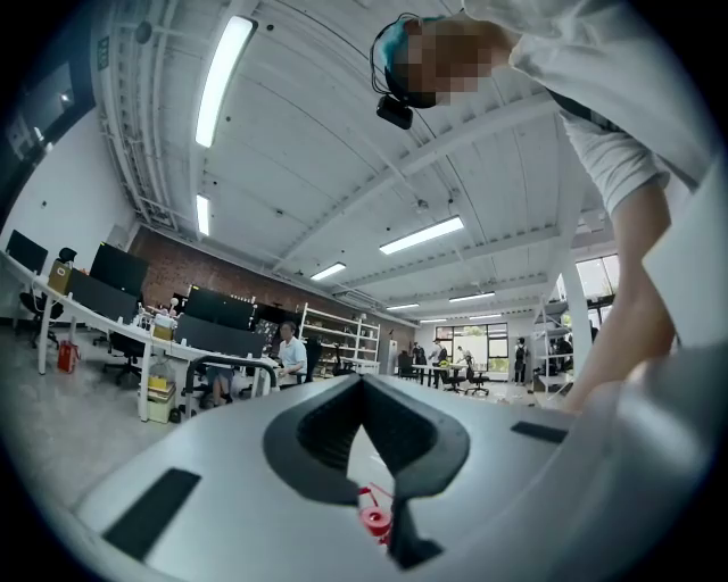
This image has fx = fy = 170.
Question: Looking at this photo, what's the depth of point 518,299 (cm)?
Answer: That's 385.7cm.

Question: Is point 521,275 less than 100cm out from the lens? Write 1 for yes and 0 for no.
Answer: 0

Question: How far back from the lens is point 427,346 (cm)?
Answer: I'd say 458.0cm.

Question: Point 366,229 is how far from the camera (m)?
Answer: About 2.572m from the camera.

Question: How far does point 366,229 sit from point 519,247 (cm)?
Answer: Around 241.9cm, point to point.

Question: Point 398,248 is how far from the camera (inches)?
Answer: Approximately 89.1in.

